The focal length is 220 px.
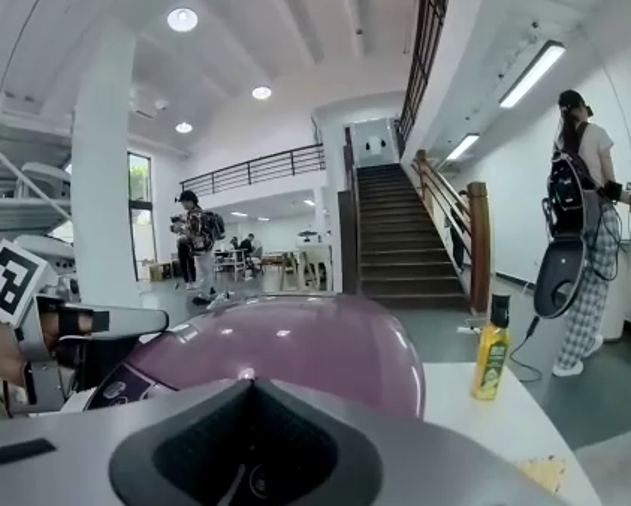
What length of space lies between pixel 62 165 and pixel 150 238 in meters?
6.282

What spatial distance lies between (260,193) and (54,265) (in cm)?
639.1

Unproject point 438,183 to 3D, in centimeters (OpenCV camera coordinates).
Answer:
(204.2, -112.9, 360.4)

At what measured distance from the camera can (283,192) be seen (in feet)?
21.695

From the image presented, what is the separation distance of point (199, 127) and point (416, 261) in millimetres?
8160

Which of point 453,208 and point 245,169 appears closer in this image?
point 453,208

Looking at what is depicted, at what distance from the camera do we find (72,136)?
725mm

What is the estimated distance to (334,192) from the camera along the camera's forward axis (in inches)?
95.57

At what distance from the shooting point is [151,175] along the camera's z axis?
616.6 cm

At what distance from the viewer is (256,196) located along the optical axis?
22.363ft

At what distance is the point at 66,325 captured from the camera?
11.5 centimetres

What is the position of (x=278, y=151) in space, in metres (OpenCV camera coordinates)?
(-1.043, -3.179, 6.753)

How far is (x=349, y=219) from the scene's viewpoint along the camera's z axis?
2.432 m

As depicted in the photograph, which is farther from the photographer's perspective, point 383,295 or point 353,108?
point 353,108

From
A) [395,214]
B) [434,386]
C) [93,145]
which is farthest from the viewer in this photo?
[395,214]

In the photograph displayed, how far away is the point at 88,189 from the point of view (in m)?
0.750

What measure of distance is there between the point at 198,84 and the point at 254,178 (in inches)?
131.99

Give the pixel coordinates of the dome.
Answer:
(304, 339)
